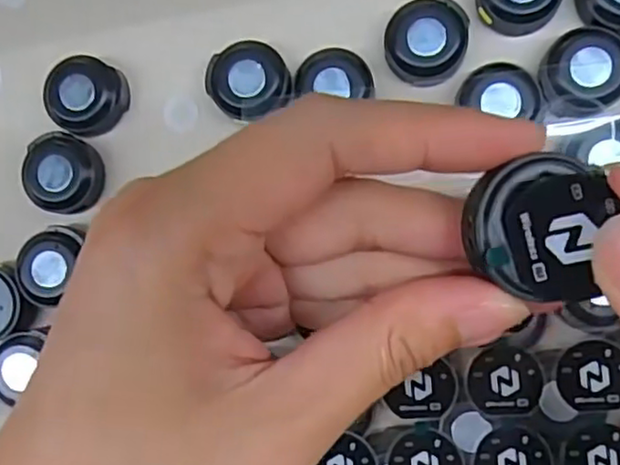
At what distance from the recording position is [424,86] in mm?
241

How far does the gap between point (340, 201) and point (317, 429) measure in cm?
4.7

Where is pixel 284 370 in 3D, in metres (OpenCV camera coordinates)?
(-0.005, 0.028, 0.133)

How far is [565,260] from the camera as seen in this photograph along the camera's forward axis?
12.5 centimetres

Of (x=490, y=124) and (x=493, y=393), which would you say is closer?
(x=490, y=124)

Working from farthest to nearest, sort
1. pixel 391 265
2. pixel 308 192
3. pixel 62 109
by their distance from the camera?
1. pixel 62 109
2. pixel 391 265
3. pixel 308 192

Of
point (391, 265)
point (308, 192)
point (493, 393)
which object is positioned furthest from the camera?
point (493, 393)

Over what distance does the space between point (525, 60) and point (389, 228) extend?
0.129 m

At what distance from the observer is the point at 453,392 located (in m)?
0.223

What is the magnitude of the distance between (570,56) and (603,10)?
2.0cm

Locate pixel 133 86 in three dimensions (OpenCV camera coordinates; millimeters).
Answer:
(-70, -58, 257)

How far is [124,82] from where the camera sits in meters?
0.250

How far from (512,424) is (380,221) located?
0.118m

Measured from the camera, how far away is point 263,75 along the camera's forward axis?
0.238 metres

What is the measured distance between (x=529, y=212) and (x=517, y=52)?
0.423ft

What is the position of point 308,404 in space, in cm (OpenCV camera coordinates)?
(0.0, 3.4, 12.9)

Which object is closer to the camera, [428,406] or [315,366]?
[315,366]

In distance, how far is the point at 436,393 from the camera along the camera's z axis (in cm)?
22.3

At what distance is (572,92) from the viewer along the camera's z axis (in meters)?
0.222

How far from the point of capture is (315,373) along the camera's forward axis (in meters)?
0.132

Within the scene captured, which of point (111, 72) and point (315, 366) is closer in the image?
point (315, 366)

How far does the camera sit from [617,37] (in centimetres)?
22.3
